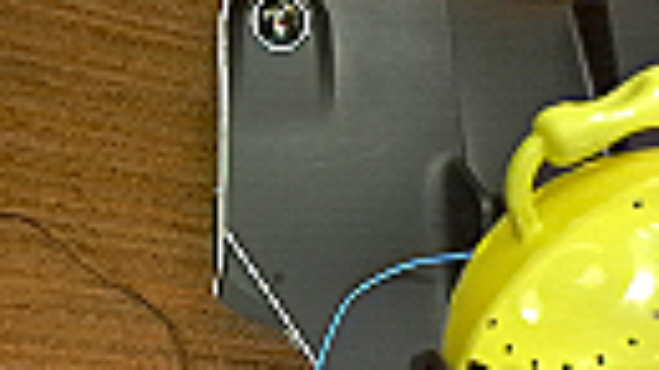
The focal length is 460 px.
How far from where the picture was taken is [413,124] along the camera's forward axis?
451 mm

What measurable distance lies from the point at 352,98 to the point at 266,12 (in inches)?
4.56

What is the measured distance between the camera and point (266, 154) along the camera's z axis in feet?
1.420

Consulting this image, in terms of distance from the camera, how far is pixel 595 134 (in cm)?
11.6

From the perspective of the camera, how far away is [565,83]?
0.517 meters

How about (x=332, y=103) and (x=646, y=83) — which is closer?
(x=646, y=83)

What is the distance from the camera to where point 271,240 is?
1.389ft

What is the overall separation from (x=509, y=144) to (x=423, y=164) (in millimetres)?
120

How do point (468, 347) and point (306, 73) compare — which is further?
point (306, 73)

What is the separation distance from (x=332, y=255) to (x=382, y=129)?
132 mm

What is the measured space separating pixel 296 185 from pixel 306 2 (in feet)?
0.596

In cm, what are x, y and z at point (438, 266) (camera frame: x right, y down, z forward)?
(10.4, 7.7, 43.5)

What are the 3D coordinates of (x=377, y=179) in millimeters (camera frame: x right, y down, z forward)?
(47, -5, 439)

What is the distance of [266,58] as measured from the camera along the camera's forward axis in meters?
0.443

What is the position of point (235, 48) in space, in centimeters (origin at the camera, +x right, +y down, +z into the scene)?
(-8.8, -13.1, 44.1)

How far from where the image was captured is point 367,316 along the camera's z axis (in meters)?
0.431

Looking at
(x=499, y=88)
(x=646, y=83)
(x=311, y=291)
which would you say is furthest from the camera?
(x=499, y=88)

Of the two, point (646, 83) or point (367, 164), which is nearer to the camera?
point (646, 83)

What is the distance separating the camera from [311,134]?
0.440 meters

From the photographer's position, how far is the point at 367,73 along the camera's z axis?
45.4 centimetres

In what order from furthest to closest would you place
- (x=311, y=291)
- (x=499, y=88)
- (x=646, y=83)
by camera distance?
(x=499, y=88) > (x=311, y=291) > (x=646, y=83)

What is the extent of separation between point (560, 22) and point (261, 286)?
0.459m

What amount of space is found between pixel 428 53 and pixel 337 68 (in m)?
0.097
